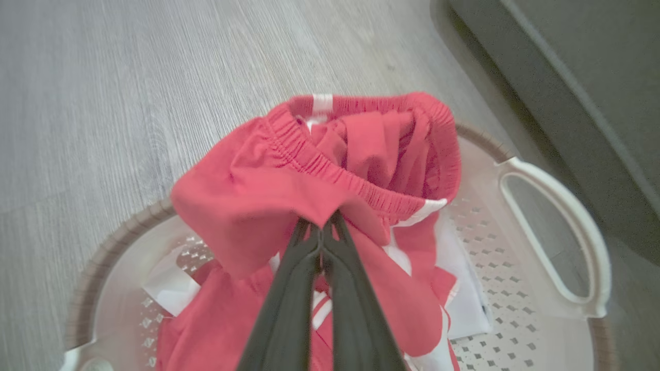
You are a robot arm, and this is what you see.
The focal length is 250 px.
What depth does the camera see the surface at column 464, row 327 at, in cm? 23.5 centimeters
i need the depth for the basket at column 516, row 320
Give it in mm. 202 millimeters
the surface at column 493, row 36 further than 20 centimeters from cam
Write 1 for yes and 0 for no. 1
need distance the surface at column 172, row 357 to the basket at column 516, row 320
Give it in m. 0.262 meters
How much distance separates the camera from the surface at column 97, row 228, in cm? 28.0 centimeters
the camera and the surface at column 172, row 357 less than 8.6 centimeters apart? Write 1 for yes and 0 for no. 0
